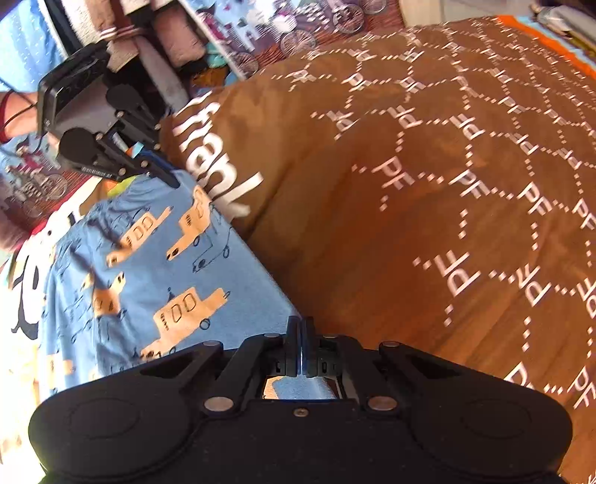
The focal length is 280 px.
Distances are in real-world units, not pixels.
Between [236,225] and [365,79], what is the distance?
0.24 m

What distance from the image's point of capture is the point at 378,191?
0.720ft

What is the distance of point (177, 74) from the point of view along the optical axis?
2.344 feet

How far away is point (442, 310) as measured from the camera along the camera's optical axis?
16.9cm

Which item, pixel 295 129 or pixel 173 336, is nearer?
pixel 173 336

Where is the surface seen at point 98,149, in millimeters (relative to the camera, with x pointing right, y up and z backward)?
(-205, 108, -209)

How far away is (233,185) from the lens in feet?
0.87

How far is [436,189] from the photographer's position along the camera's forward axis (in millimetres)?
208

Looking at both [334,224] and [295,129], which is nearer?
[334,224]

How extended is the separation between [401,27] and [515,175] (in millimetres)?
355

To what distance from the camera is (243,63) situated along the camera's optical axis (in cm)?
63.8

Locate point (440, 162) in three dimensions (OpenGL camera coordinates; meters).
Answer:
(0.123, 0.085, -0.216)

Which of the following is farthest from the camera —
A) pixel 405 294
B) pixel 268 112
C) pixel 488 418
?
pixel 268 112

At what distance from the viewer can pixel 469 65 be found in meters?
0.27

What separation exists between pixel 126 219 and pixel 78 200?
169 millimetres

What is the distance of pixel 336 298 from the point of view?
193 mm

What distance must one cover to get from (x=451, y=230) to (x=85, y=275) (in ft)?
1.27

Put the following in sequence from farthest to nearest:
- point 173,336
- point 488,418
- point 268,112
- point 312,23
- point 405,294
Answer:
point 312,23
point 268,112
point 173,336
point 405,294
point 488,418

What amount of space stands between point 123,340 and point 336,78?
37.5 centimetres

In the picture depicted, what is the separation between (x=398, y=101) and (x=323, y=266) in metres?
0.20

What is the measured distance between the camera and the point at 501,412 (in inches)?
1.69

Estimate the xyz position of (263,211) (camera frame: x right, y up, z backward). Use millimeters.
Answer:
(-34, 40, -242)

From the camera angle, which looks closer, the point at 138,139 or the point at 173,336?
the point at 173,336
